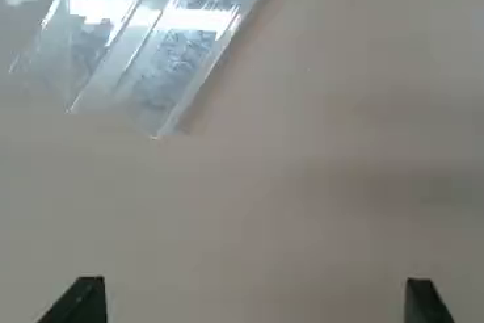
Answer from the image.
<question>Report the distance the holder at (101, 22) lies ahead of the fingertips along the gripper's heading.</question>
<answer>Looks like 32.3 centimetres.</answer>
<question>what's the side-to-side gap from the fingers to the holder at (101, 22)</question>
<answer>My estimate is 16.6 centimetres to the left.</answer>
<question>Given the wrist camera frame, should the end effector be moved up or down to point directly at the holder at (101, 22)?</question>
<answer>Nudge it up.</answer>
